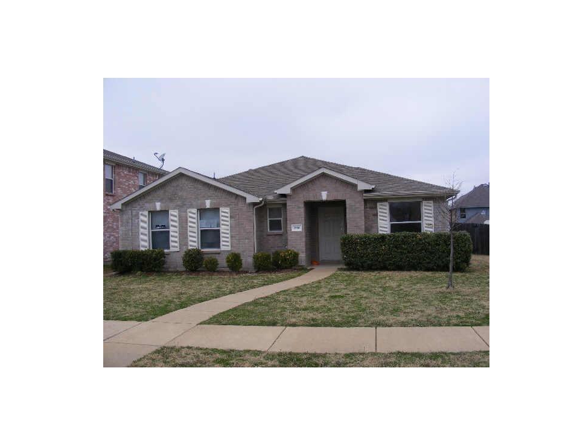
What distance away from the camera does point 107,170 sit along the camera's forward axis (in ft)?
65.3

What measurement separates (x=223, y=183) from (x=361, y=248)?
5.81 meters

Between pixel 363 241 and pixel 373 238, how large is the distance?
1.30 ft

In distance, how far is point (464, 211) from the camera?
38.7m

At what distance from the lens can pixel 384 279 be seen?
11739mm

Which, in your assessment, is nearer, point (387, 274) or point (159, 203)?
point (387, 274)

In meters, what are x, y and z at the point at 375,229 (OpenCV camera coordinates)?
(3.29, 0.47, 15.41)

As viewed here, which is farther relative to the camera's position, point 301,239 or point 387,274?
point 301,239

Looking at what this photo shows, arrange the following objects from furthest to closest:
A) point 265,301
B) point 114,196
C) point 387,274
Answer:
point 114,196
point 387,274
point 265,301

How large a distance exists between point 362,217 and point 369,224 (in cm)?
55

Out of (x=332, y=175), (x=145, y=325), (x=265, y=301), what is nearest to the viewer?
(x=145, y=325)

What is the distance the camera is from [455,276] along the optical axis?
12257mm

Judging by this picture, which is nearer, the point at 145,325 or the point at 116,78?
the point at 116,78

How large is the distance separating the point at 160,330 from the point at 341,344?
2988 mm

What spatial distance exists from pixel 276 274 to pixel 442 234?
579 cm

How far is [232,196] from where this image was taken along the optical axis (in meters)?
15.5

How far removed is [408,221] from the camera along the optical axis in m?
15.3

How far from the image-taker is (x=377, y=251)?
1397 cm

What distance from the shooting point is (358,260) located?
1411 centimetres

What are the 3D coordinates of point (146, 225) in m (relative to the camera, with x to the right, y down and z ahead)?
(-5.83, 0.34, 16.33)

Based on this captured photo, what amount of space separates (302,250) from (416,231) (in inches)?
174

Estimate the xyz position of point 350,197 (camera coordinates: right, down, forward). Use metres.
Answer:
(2.34, -0.76, 15.29)

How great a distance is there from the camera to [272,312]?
7390 millimetres
